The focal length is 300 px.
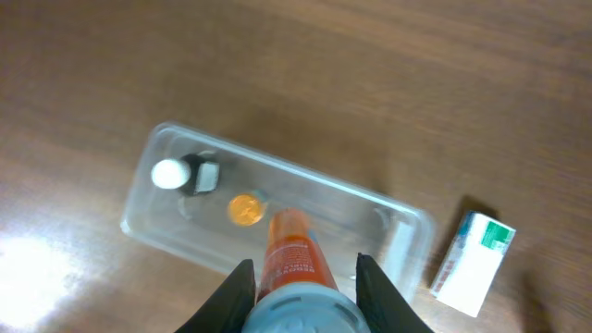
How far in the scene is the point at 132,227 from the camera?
0.340m

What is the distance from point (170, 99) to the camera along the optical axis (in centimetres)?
43.2

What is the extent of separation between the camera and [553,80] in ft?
1.331

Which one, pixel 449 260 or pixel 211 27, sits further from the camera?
pixel 211 27

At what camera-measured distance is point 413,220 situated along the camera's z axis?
1.112 feet

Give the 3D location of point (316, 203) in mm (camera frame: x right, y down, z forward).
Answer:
(32, 53, 415)

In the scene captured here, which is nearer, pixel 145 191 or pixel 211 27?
pixel 145 191

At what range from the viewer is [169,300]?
42.1cm

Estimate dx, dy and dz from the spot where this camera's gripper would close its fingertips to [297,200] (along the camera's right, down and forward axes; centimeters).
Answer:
(0.6, 1.3, 32.1)

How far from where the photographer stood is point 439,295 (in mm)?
375

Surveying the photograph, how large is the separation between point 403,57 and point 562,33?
21.7 cm

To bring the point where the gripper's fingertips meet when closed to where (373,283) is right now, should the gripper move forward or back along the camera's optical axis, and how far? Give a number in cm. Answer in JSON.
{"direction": "back", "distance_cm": 1.9}

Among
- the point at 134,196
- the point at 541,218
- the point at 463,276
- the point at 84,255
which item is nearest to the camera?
the point at 134,196

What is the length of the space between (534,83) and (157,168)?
0.494 m

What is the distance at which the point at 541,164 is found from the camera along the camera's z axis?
402 mm

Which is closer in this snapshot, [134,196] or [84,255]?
[134,196]

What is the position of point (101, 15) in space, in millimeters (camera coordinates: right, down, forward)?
(-287, -224, 443)

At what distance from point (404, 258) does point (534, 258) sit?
20.6 centimetres

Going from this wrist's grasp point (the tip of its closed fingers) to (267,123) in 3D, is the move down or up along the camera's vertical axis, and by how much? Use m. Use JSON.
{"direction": "up", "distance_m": 0.094}

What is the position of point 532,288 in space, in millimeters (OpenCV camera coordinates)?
(318, 163, 396)

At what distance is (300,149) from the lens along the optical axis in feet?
1.375

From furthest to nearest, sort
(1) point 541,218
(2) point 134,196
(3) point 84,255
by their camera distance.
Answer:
(3) point 84,255, (1) point 541,218, (2) point 134,196

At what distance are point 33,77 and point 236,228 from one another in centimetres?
37.9

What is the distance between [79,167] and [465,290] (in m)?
0.553

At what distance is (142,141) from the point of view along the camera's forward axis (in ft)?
1.414

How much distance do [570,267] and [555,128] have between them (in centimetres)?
18.7

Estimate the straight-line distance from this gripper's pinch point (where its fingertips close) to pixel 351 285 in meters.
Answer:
0.347
